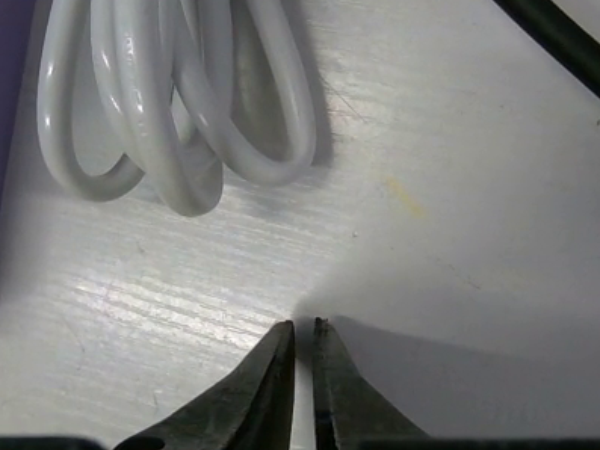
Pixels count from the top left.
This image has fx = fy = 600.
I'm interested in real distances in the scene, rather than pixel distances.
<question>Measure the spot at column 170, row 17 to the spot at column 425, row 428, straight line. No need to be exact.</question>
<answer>approx. 110 millimetres</answer>
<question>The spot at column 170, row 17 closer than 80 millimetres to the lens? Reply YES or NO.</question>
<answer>NO</answer>
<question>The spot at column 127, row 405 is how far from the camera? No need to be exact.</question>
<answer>approx. 167 millimetres</answer>
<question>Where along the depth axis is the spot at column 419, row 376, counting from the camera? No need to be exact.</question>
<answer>approx. 144 millimetres</answer>
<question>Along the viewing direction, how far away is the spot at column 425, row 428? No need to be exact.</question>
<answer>approx. 145 millimetres</answer>
